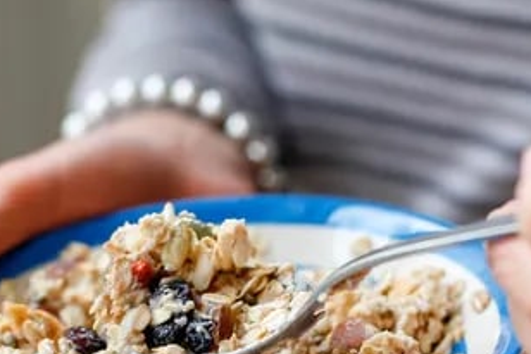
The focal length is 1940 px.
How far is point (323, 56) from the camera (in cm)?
70.0
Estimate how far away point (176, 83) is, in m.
0.698
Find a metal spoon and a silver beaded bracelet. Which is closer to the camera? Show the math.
Metal spoon: pixel (480, 232), depth ≈ 47.4 cm
Silver beaded bracelet: pixel (187, 104), depth ≈ 69.4 cm
Depths: 47.4 < 69.4
Closer: metal spoon
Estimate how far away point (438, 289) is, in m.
0.574
